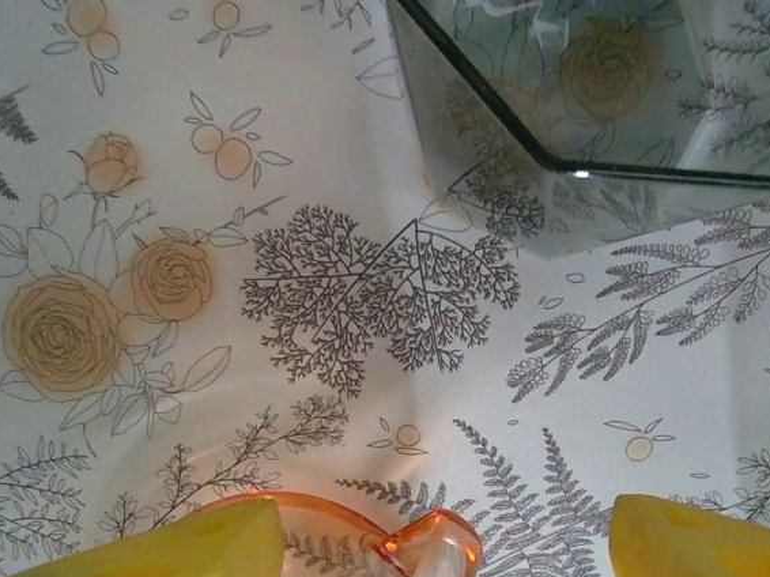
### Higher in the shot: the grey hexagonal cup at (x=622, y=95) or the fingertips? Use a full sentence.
The grey hexagonal cup at (x=622, y=95) is higher in the shot.

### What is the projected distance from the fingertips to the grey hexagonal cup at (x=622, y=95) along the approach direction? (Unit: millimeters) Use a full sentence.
For the fingertips to be even with the grey hexagonal cup at (x=622, y=95), the arm must advance 103 millimeters.

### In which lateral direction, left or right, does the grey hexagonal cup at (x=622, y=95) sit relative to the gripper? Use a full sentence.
With the gripper as reference, the grey hexagonal cup at (x=622, y=95) sits to the right.

